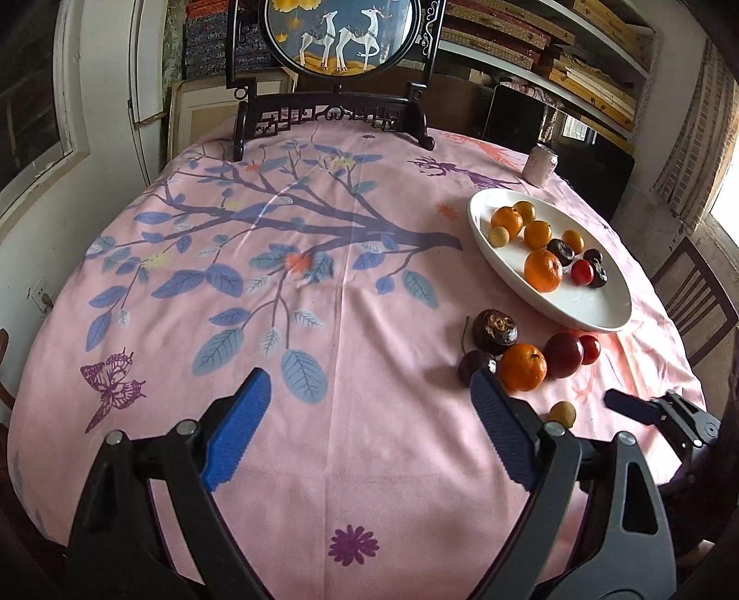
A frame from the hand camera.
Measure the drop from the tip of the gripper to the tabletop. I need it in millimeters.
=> The drop is 54 millimeters.
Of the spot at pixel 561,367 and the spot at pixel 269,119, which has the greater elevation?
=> It's the spot at pixel 269,119.
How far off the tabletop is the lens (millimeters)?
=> It's 173 millimeters up.
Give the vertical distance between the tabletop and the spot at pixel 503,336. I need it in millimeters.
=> Its height is 16 millimeters.
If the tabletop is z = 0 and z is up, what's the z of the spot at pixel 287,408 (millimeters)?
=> It's 0 millimeters up.
